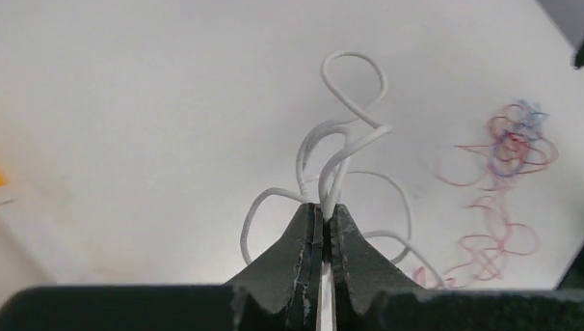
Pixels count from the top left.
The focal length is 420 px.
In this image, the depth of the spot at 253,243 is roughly 455 millimetres.
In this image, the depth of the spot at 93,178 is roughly 428 millimetres.
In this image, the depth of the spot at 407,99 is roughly 577 millimetres.
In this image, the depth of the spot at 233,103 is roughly 496 millimetres.
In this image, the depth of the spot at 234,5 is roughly 537 millimetres.
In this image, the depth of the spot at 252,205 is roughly 462 millimetres.
